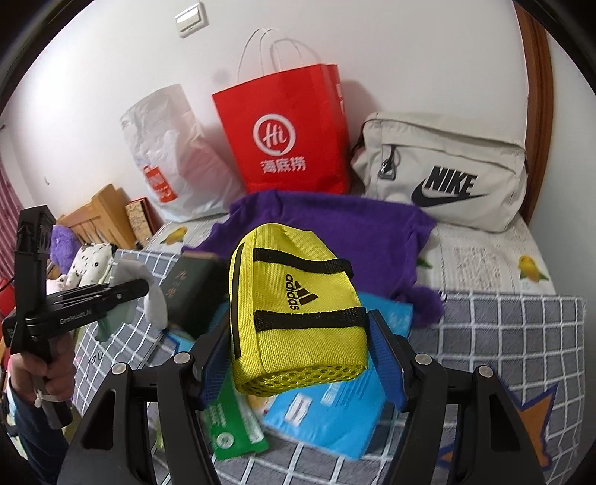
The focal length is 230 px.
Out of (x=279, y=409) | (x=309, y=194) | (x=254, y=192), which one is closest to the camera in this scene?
(x=279, y=409)

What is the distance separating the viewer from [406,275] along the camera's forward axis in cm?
25.7

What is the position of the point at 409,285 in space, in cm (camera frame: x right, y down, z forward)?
(12.3, 3.6, 24.2)

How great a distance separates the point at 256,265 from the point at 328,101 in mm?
331

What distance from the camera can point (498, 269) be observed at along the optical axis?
0.26m

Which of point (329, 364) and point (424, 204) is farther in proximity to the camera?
point (424, 204)

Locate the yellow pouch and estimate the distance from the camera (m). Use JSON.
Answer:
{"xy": [298, 310], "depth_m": 0.108}

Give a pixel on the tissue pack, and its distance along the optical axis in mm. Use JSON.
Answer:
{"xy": [335, 410], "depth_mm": 148}

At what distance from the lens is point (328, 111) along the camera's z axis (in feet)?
1.08

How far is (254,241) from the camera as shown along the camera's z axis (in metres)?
0.13

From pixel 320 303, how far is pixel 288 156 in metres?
0.36

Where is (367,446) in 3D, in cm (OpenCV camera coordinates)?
(5.0, 14.8, 12.6)

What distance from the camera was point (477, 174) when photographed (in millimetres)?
281

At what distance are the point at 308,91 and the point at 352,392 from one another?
40.8 centimetres

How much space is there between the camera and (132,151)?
1.213 feet

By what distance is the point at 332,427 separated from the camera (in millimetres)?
139

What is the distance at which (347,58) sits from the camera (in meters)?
0.34

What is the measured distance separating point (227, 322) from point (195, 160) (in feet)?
1.44

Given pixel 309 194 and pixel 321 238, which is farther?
pixel 309 194
